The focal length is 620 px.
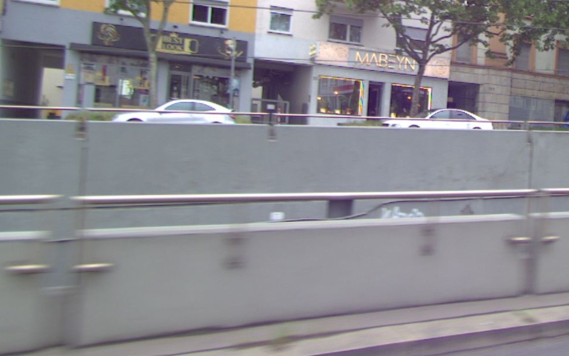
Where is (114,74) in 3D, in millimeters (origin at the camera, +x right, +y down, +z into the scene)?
(-8777, -5356, 34889)

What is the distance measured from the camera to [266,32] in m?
32.1

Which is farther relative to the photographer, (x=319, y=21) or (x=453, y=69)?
(x=453, y=69)

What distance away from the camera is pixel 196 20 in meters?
31.2

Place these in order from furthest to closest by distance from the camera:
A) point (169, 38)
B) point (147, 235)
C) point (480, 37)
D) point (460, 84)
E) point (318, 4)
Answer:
point (460, 84)
point (169, 38)
point (480, 37)
point (318, 4)
point (147, 235)

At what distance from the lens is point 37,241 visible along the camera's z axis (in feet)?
39.0

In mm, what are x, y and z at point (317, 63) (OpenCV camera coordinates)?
(1793, -5841, 32762)

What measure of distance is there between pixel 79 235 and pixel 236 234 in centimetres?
275

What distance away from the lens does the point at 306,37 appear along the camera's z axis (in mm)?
32539

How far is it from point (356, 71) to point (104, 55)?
12.4 m

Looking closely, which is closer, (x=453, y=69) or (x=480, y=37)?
(x=480, y=37)

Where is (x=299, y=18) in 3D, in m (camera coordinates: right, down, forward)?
(0.78, -8.05, 32.36)

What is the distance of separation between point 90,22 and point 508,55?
22.9 meters

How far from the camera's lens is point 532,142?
14740 mm

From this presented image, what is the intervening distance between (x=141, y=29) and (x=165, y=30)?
1035mm

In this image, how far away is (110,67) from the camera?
114 feet

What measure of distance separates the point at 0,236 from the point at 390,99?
83.0 ft

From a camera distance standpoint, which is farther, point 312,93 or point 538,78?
point 538,78

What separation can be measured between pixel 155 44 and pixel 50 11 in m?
4.52

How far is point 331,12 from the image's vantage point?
32811 mm

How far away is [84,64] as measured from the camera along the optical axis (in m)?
30.4

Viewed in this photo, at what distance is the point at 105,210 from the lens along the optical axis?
12.1 metres

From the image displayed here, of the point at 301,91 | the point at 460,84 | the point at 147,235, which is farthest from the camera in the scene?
the point at 460,84
